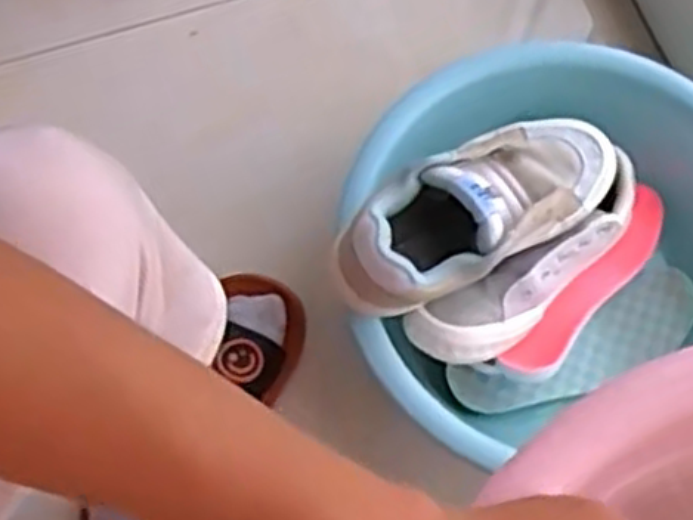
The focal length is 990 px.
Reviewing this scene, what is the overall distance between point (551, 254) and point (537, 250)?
12 millimetres

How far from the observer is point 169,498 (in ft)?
1.098

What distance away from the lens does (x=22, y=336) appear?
1.062 feet

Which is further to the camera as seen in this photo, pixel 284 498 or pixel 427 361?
pixel 427 361

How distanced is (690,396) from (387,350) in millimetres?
337

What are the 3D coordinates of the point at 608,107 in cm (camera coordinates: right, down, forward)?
(22.6, -13.2, 83.7)

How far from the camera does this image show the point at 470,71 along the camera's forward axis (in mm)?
818

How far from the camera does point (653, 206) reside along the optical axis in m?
0.862

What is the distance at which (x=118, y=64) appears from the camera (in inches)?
38.14

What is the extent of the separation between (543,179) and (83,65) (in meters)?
0.483

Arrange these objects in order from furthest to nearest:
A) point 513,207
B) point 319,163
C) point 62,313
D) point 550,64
point 319,163
point 550,64
point 513,207
point 62,313

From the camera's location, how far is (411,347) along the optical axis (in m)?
0.784

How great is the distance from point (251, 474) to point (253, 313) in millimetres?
520

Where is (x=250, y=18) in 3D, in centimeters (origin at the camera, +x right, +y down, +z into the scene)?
(-9.7, -24.4, 98.2)

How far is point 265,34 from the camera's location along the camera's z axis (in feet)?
3.199

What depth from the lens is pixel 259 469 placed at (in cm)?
33.8

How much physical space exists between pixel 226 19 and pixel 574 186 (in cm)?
41.2

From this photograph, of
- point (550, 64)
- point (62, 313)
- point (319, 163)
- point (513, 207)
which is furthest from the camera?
point (319, 163)

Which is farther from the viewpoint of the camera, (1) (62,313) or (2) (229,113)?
(2) (229,113)

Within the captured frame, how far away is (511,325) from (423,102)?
20.2cm

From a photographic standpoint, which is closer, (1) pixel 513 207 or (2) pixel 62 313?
(2) pixel 62 313

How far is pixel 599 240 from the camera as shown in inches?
30.78

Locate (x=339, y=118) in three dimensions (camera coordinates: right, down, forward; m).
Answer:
(-0.007, -0.135, 0.939)
